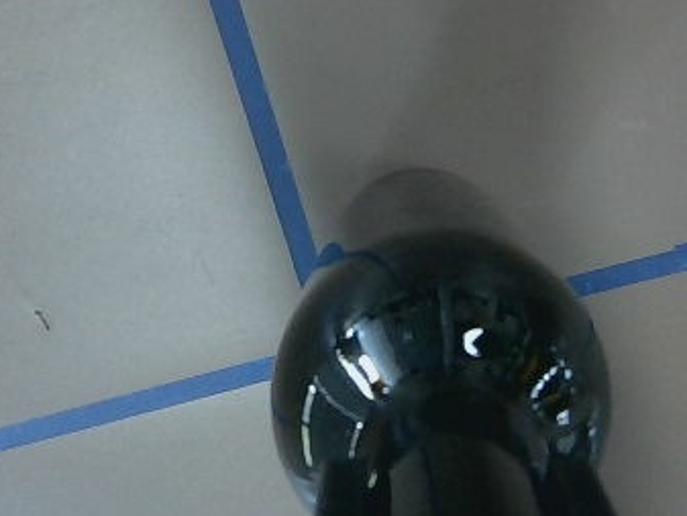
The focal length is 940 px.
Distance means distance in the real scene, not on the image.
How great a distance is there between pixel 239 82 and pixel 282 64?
0.02 meters

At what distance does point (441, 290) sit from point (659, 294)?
0.21 metres

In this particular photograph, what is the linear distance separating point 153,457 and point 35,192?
4.66 inches

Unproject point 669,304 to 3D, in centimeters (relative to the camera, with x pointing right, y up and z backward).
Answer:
(12.8, -1.8, -36.9)

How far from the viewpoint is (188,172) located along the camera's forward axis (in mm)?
346

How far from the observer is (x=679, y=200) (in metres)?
0.35

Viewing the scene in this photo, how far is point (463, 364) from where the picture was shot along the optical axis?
17.8 centimetres

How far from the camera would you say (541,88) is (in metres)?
0.34

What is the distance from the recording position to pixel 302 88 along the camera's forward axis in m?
0.34

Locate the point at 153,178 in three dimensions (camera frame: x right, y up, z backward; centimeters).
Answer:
(-6.9, 2.9, -34.7)

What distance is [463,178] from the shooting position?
0.35 meters

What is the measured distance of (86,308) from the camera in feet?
1.21

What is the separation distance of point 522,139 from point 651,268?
7.4 cm

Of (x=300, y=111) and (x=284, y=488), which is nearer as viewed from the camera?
(x=300, y=111)

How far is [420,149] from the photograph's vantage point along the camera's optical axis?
0.34 metres

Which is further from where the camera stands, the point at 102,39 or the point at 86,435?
the point at 86,435

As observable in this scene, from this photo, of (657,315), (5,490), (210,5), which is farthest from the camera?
(5,490)

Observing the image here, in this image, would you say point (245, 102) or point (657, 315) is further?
point (657, 315)

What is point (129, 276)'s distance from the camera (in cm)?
36.2

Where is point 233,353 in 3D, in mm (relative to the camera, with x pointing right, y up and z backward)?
(-43, -37, -375)

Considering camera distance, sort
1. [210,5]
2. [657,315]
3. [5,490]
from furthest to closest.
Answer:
[5,490] > [657,315] > [210,5]

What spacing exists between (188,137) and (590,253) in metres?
0.16

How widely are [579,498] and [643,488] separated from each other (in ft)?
0.92
